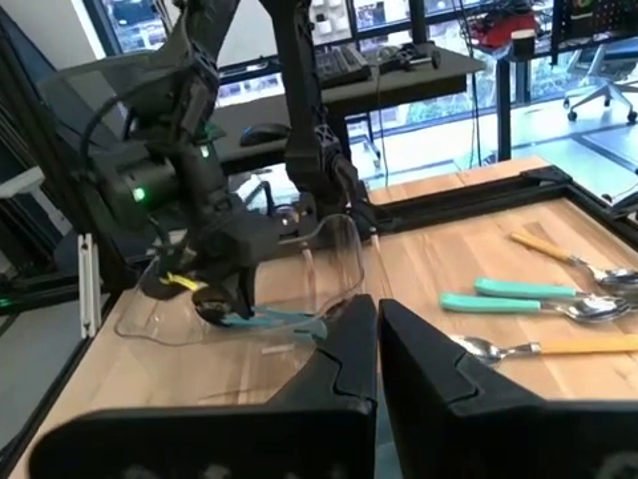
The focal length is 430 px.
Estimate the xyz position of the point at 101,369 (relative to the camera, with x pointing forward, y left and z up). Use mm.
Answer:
(546, 268, -160)

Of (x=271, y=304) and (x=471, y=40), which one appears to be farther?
(x=471, y=40)

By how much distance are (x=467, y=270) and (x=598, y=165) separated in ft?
8.078

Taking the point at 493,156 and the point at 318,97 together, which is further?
the point at 493,156

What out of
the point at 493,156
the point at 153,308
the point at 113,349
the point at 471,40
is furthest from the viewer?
the point at 493,156

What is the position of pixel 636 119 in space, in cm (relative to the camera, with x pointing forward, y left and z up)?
(289.8, -224.9, 85.4)

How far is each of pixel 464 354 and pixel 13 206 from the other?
294.8cm

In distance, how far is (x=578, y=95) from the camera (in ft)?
10.847

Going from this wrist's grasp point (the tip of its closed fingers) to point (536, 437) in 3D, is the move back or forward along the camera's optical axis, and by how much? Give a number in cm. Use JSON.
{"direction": "back", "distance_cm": 7.1}

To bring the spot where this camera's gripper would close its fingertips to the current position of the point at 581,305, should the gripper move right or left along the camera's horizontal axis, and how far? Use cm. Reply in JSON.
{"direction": "right", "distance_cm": 26.5}

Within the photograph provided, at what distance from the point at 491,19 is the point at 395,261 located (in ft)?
7.498

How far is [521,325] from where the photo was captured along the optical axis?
45.0cm

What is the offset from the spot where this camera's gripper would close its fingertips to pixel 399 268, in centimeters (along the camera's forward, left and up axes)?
(48.3, -9.5, -2.1)

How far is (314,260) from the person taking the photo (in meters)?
0.655

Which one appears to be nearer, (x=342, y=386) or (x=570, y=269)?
(x=342, y=386)

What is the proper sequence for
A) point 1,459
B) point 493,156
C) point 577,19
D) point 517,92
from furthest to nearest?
point 517,92 → point 493,156 → point 577,19 → point 1,459

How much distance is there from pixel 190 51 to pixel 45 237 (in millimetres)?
2609

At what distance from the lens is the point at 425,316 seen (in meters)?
0.496

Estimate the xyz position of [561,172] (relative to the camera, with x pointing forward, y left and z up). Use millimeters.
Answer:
(682, -399, 110)

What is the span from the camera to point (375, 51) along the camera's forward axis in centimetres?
117.9

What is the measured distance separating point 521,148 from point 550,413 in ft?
10.703

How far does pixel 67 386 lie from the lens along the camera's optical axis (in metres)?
0.531

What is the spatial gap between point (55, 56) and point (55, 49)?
4.1 centimetres

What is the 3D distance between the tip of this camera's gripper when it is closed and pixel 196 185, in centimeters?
35.2

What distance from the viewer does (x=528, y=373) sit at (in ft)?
1.304

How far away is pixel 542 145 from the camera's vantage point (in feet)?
9.448

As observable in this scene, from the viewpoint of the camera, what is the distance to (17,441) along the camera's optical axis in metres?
0.471
